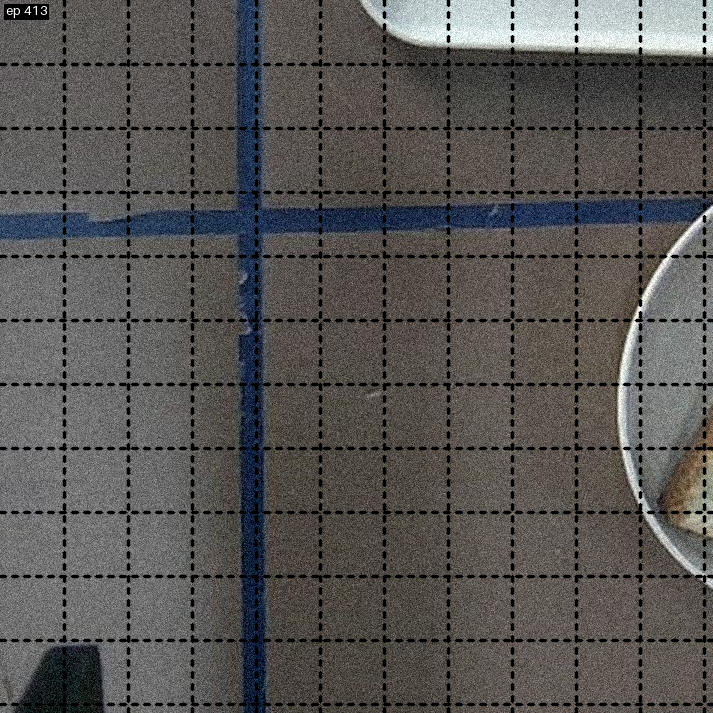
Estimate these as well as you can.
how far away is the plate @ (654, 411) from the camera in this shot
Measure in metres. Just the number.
0.442
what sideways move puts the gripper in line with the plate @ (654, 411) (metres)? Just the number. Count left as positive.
-0.126
